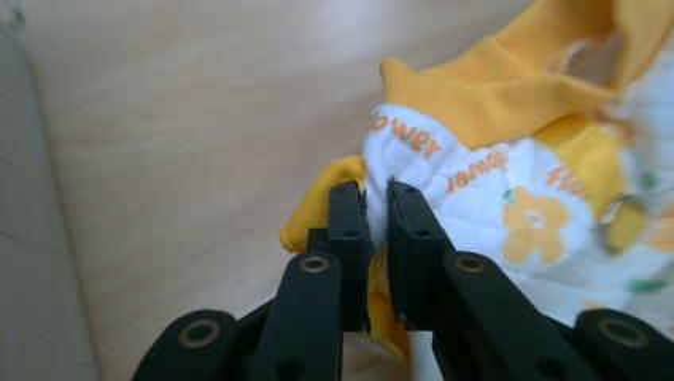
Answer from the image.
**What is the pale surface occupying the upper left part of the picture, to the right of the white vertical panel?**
It is a flat surface with a light wood-grain appearance.

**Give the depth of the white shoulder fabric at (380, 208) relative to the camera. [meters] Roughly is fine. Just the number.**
0.09

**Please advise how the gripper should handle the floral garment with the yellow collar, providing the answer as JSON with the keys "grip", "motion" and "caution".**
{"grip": "Pinch a fold of the fabric firmly but gently between the jaws.", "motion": "Lift slowly and allow the loose fabric to hang freely.", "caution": "Avoid catching the metal ring or overstretching the ribbed collar."}

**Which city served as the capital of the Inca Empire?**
The capital of the Inca Empire was Cusco.

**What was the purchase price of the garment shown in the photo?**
The photo cannot show that.

